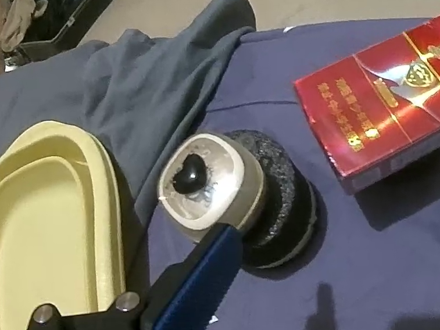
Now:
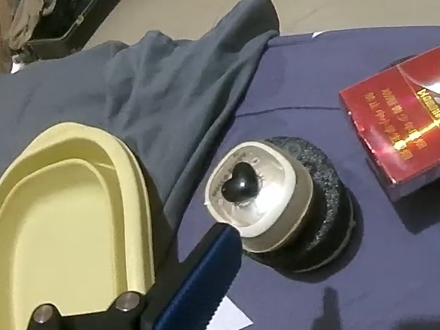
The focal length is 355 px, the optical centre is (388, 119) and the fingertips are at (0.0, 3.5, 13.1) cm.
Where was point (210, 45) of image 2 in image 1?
[183, 41]
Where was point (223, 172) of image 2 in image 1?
[175, 165]
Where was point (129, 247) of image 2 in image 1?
[99, 243]
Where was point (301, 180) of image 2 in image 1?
[250, 172]
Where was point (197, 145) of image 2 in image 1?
[168, 141]
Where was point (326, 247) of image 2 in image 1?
[284, 242]
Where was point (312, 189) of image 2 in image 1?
[263, 181]
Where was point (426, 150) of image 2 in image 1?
[378, 141]
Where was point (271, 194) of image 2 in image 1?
[220, 186]
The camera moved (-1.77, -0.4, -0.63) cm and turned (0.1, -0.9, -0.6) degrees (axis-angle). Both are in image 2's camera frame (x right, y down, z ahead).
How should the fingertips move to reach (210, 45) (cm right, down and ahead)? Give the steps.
Match in image 1: (183, 41)
Lens distortion: too large to triangulate
Estimated depth ≈ 27.0 cm
Right of the camera ≈ -15.1 cm
Down from the camera ≈ -6.4 cm
Offset = (right, down, depth) - fingertips = (-15.1, -6.4, 27.0) - (0.0, 3.5, 13.1) = (-15.1, -9.9, 13.9) cm
Between the fingers? no
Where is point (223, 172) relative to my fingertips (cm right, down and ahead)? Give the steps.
Match in image 1: (175, 165)
Lens distortion: too large to triangulate
Estimated depth ≈ 13.9 cm
Right of the camera ≈ -7.0 cm
Down from the camera ≈ 2.3 cm
Offset = (right, down, depth) - fingertips = (-7.0, 2.3, 13.9) - (0.0, 3.5, 13.1) = (-7.0, -1.2, 0.8) cm
Between the fingers? no
